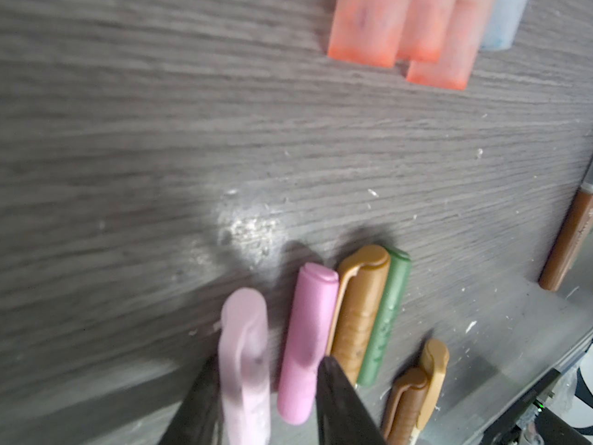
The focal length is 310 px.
Side of the pink cap located at <317, 287> with respect to the end effector: left or right? -> Right
For this image, determine the depth of the pink cap located at <317, 287>. -> 9.2 cm
